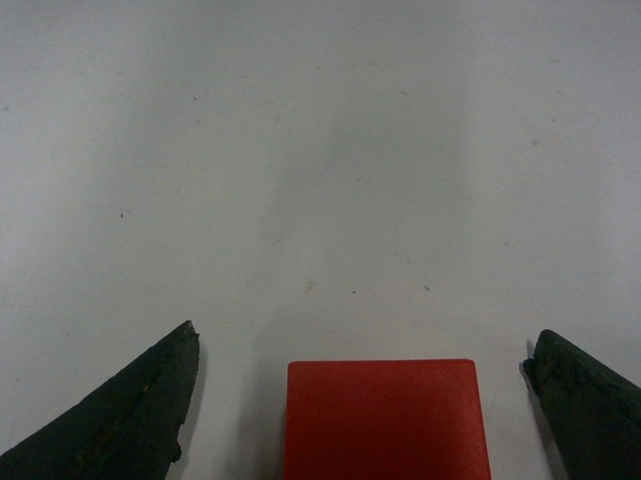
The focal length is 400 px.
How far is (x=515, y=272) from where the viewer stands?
0.114 meters

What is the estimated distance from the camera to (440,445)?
2.83 inches

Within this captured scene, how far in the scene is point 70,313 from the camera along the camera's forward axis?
12.3 centimetres

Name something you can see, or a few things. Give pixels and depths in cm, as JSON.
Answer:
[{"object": "magnetic block", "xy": [384, 423], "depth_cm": 7.3}, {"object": "white table", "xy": [322, 150], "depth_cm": 14.2}]

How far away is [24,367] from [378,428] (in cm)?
10.5

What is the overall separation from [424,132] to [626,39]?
8.9 cm

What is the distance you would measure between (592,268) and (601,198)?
0.025 m

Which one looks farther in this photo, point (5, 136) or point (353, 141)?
point (5, 136)

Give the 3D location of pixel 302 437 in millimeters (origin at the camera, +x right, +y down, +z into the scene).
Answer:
(-3, 37, 74)

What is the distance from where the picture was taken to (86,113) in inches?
6.48

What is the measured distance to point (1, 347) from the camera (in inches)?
4.74

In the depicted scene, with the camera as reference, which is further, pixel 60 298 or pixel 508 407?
pixel 60 298

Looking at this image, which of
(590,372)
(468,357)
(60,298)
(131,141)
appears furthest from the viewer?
(131,141)

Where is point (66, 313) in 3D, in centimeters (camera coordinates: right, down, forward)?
(-7.7, 2.2, 12.3)

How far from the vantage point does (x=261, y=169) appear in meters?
0.141

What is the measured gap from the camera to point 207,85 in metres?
0.164

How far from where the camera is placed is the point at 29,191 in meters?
0.148

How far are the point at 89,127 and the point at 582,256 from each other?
0.589ft
